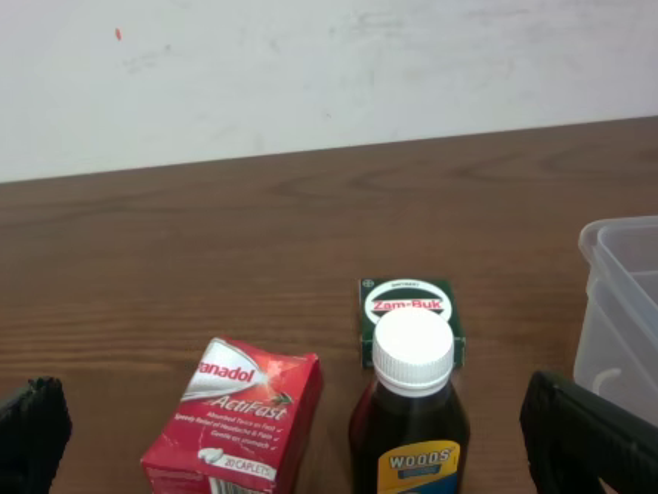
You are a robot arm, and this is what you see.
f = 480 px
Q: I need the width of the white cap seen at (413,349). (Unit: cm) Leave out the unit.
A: 2.9
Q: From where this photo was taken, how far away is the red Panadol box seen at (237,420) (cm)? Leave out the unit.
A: 24.7
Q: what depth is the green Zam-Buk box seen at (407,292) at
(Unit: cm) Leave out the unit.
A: 32.8
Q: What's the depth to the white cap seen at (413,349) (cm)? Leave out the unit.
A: 17.6
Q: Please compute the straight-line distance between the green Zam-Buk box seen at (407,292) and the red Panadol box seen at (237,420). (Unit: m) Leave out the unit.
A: 0.147
